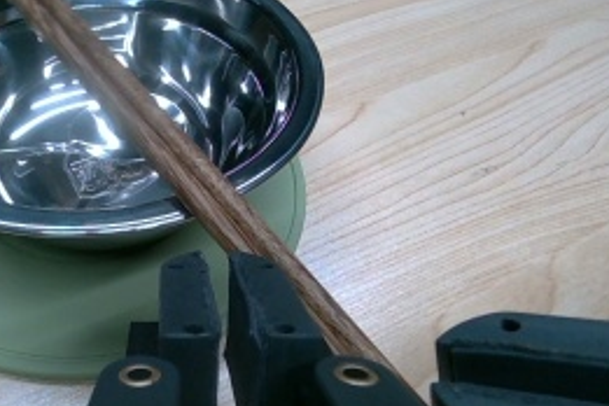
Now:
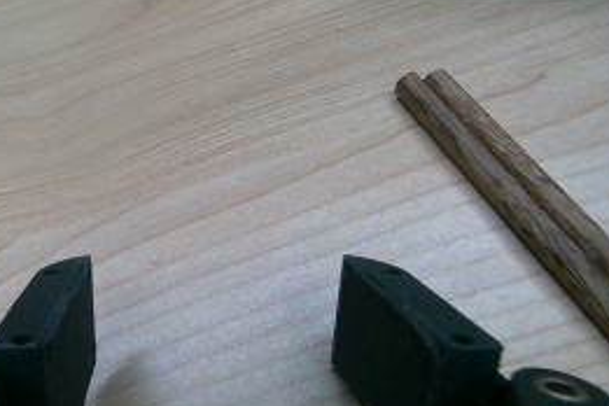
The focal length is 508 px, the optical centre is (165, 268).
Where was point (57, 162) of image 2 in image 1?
out of view
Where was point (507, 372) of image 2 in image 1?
on the gripper
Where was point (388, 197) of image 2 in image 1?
out of view
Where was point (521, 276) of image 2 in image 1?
out of view
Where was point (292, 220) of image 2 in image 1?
out of view
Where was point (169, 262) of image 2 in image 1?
out of view
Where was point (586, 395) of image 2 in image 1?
on the gripper
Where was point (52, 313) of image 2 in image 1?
on the gripper
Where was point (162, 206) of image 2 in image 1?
out of view
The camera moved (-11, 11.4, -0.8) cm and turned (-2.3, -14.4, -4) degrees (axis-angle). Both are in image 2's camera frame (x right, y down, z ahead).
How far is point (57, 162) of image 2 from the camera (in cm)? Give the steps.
Same point in image 1: out of view, so can't triangulate
Depth by eye ≈ 15.3 cm
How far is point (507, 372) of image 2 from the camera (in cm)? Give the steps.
Same point in image 1: it moves with the camera, so can't triangulate
Depth by eye ≈ 10.2 cm
